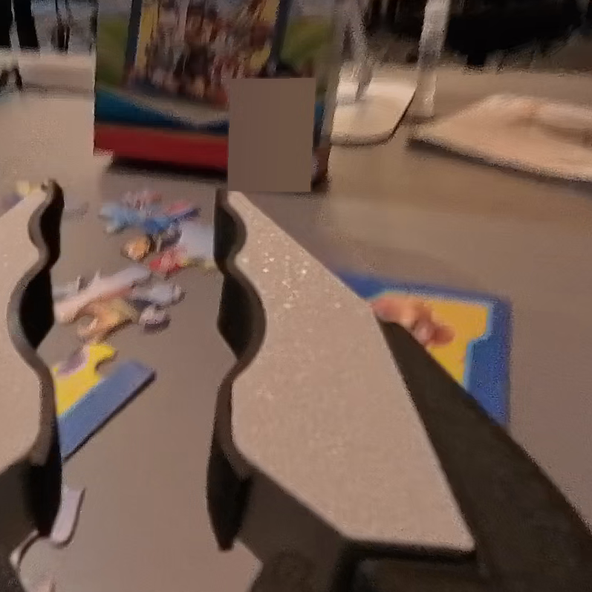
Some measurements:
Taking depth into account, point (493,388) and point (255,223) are 18.5 centimetres apart.
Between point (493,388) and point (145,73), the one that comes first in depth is point (493,388).
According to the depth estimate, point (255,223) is 11.7 centimetres from the camera.
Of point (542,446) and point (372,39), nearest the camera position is point (542,446).
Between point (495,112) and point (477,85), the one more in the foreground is point (495,112).
